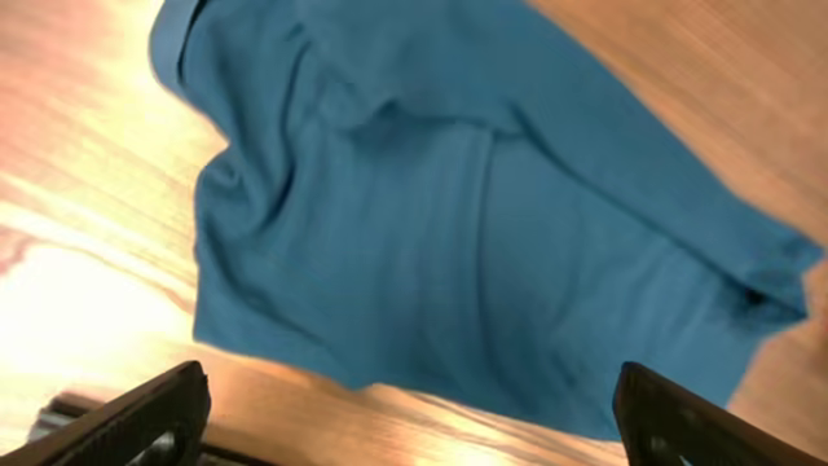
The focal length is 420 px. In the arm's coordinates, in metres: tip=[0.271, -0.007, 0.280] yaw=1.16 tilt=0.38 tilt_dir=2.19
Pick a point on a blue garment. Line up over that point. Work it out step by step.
Blue garment: pixel (472, 238)
Spot straight below the gripper: (348, 228)
Gap right in the picture ≈ 0.119 m
Gap up in the picture ≈ -0.010 m
Picture right, in the arm's axes = (cos(yaw), sin(yaw)) = (cos(1.16), sin(1.16)) = (0.399, 0.917)
Picture up, in the arm's axes = (-sin(yaw), cos(yaw)) = (-0.917, 0.399)
Move = gap right * picture right + gap up * picture up = 0.119 * (0.399, 0.917) + (-0.010) * (-0.917, 0.399) = (0.057, 0.105) m
Target = tip + move = (0.271, -0.007) + (0.057, 0.105) = (0.328, 0.098) m
Length of the move = sqrt(0.057^2 + 0.105^2) = 0.119 m
Lined up to begin with (within 0.02 m)? 0.119 >= 0.02, so no
